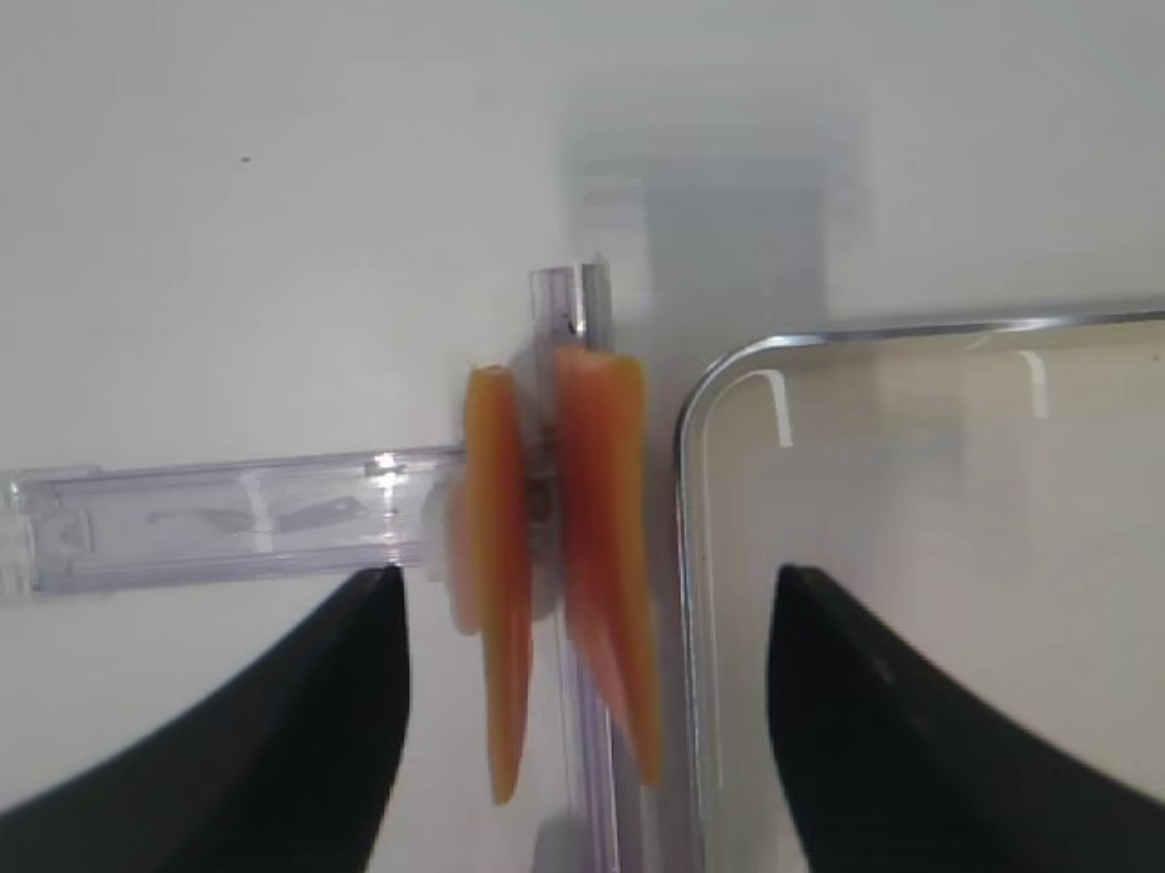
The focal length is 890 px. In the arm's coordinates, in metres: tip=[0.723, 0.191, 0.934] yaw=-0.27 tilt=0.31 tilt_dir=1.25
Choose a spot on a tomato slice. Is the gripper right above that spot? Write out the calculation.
Tomato slice: pixel (496, 459)
Where the gripper would land: (582, 517)
Gap right in the picture ≈ -0.017 m
Gap up in the picture ≈ 0.012 m
Picture right, in the arm's axes = (cos(yaw), sin(yaw)) = (cos(-0.27), sin(-0.27)) = (0.964, -0.267)
Picture up, in the arm's axes = (-sin(yaw), cos(yaw)) = (0.267, 0.964)
Move = gap right × picture right + gap up × picture up = -0.017 × (0.964, -0.267) + 0.012 × (0.267, 0.964) = (-0.013, 0.016) m
Target = tip + move = (0.723, 0.191) + (-0.013, 0.016) = (0.710, 0.207) m
Distance to move = √((-0.013)² + 0.016²) = 0.021 m
Lined up (within 0.02 m)? 0.021 ≥ 0.02, so no
